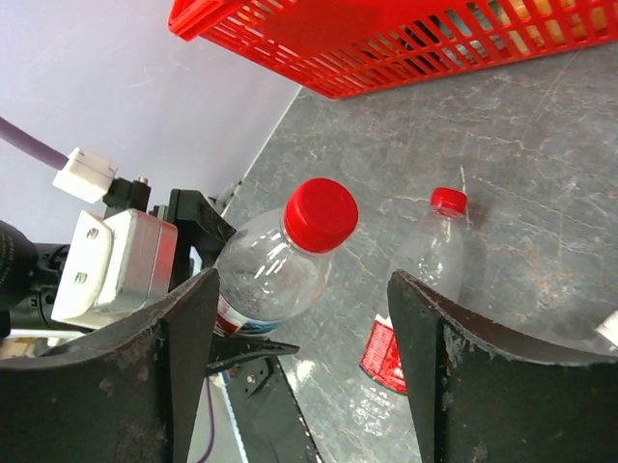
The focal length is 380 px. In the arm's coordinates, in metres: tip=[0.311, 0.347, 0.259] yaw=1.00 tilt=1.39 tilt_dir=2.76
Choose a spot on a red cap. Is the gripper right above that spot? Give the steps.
Red cap: pixel (321, 216)
Spot straight below the gripper: (516, 337)
Gap right in the picture ≈ 0.005 m, ignoring height (the point only appears left of the landing spot because of the viewpoint)
Gap up in the picture ≈ 0.027 m
Picture right, in the arm's axes = (cos(yaw), sin(yaw)) = (cos(1.00), sin(1.00)) = (0.540, 0.841)
Picture up, in the arm's axes = (-sin(yaw), cos(yaw)) = (-0.841, 0.540)
Move = gap right × picture right + gap up × picture up = 0.005 × (0.540, 0.841) + 0.027 × (-0.841, 0.540) = (-0.020, 0.019) m
Target = tip + move = (0.311, 0.347) + (-0.020, 0.019) = (0.291, 0.366) m
Length of the move = √((-0.020)² + 0.019²) = 0.028 m
Lined up (within 0.02 m)? 0.028 ≥ 0.02, so no
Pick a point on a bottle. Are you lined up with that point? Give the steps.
Bottle: pixel (273, 265)
Spot straight below the gripper: (516, 337)
Gap right in the picture ≈ -0.038 m
Gap up in the picture ≈ 0.018 m
Picture right, in the arm's axes = (cos(yaw), sin(yaw)) = (cos(1.00), sin(1.00)) = (0.540, 0.841)
Picture up, in the arm's axes = (-sin(yaw), cos(yaw)) = (-0.841, 0.540)
Move = gap right × picture right + gap up × picture up = -0.038 × (0.540, 0.841) + 0.018 × (-0.841, 0.540) = (-0.036, -0.022) m
Target = tip + move = (0.311, 0.347) + (-0.036, -0.022) = (0.275, 0.325) m
Length of the move = √((-0.036)² + (-0.022)²) = 0.042 m
Lined up (within 0.02 m)? 0.042 ≥ 0.02, so no
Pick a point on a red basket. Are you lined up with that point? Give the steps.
Red basket: pixel (340, 47)
Spot straight below the gripper: (516, 337)
Gap right in the picture ≈ -0.071 m
Gap up in the picture ≈ 0.296 m
Picture right, in the arm's axes = (cos(yaw), sin(yaw)) = (cos(1.00), sin(1.00)) = (0.540, 0.841)
Picture up, in the arm's axes = (-sin(yaw), cos(yaw)) = (-0.841, 0.540)
Move = gap right × picture right + gap up × picture up = -0.071 × (0.540, 0.841) + 0.296 × (-0.841, 0.540) = (-0.287, 0.100) m
Target = tip + move = (0.311, 0.347) + (-0.287, 0.100) = (0.024, 0.447) m
Length of the move = √((-0.287)² + 0.100²) = 0.304 m
Lined up (within 0.02 m)? 0.304 ≥ 0.02, so no
